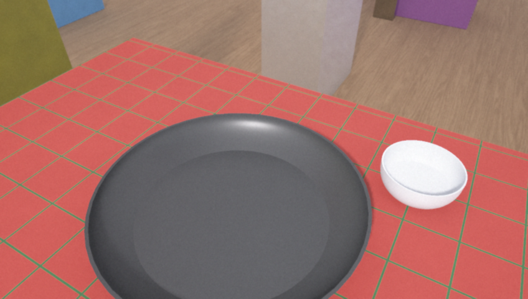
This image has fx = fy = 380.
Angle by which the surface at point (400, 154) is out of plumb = 19°
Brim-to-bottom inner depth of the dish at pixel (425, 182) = 2 cm
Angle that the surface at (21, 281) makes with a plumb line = 90°
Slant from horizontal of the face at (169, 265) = 0°
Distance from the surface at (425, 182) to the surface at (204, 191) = 19 cm
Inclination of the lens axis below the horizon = 41°
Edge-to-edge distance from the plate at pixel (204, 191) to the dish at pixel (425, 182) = 2 cm
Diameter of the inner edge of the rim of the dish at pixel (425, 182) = 7 cm
